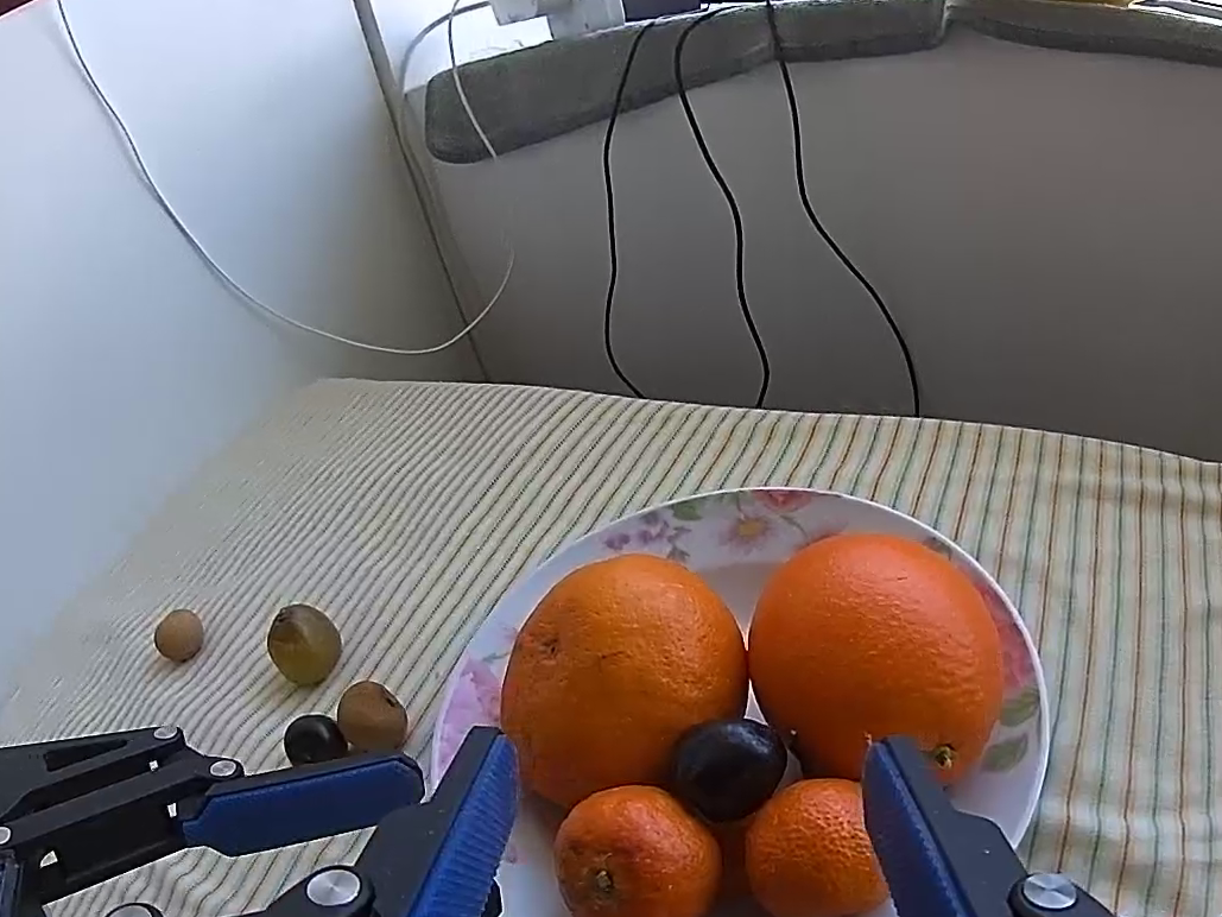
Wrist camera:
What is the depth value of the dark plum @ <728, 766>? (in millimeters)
Roughly 162 mm from the viewpoint.
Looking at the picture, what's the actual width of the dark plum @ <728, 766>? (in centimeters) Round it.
Approximately 3 cm.
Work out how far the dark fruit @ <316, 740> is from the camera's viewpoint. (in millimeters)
Its depth is about 239 mm.
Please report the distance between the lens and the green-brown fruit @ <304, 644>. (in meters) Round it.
Estimated at 0.28 m.
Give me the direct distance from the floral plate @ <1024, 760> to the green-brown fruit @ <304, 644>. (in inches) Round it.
It's about 11 in.
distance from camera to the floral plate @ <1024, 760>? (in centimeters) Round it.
The camera is 17 cm from the floral plate @ <1024, 760>.
